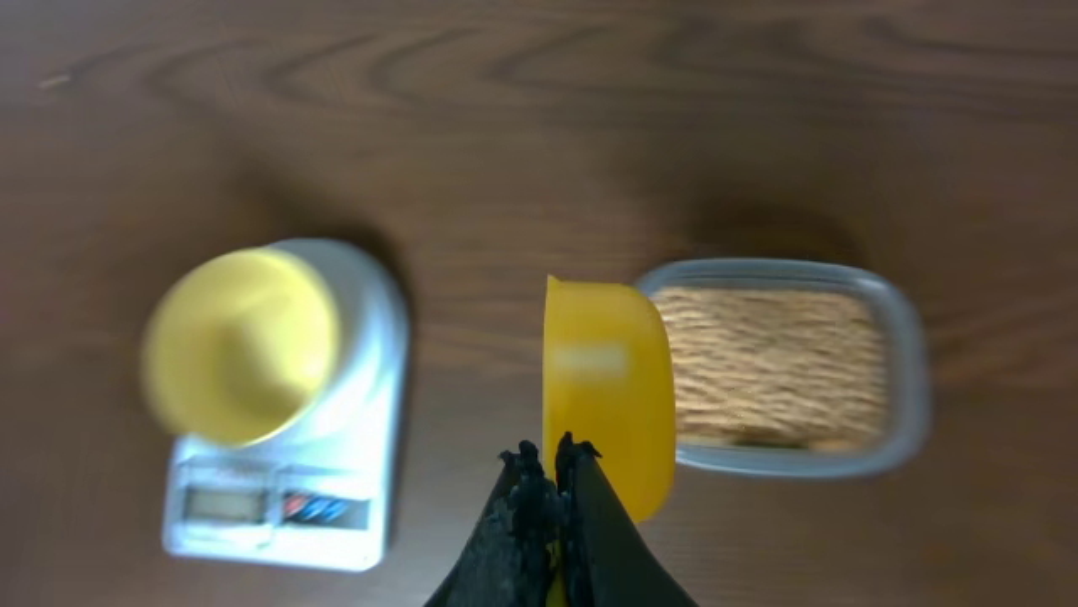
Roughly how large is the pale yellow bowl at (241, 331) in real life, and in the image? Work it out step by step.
True size ~ 11.9 cm
Opposite edges: (240, 252), (240, 445)
Apparent size = 445 - 252 = 193 px
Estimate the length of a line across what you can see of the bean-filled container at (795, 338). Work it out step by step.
True size ~ 12.1 cm
Opposite edges: (779, 260), (791, 475)
Apparent size = sqrt((791 - 779)**2 + (475 - 260)**2) = 215 px
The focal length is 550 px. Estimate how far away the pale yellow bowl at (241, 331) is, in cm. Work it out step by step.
Depth = focal length * true size / apparent size = 550 * 11.9 / 193 = 33.9 cm
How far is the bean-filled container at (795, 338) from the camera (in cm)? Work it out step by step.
Depth = focal length * true size / apparent size = 550 * 12.1 / 215 = 31.0 cm
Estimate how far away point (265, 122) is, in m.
0.46
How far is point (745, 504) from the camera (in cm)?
35.6
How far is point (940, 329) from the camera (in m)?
0.37
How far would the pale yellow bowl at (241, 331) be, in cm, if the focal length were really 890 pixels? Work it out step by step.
Depth = focal length * true size / apparent size = 890 * 11.9 / 193 = 54.9 cm
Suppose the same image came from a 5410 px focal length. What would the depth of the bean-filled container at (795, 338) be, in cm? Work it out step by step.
Depth = focal length * true size / apparent size = 5410 * 12.1 / 215 = 304.5 cm
